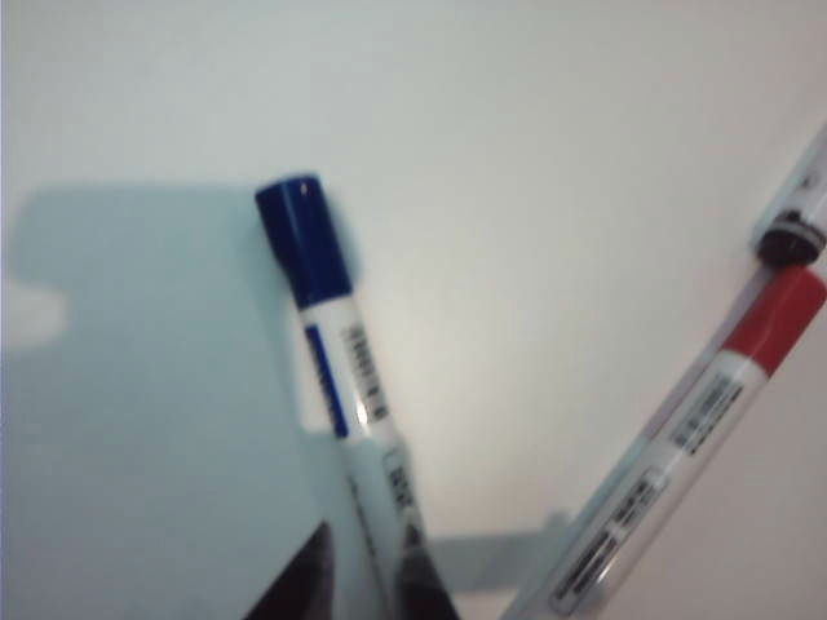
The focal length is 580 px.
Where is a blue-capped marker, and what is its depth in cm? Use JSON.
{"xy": [293, 212], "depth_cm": 14.3}
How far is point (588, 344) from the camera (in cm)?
16.9
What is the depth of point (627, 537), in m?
0.15
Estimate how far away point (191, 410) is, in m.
0.15
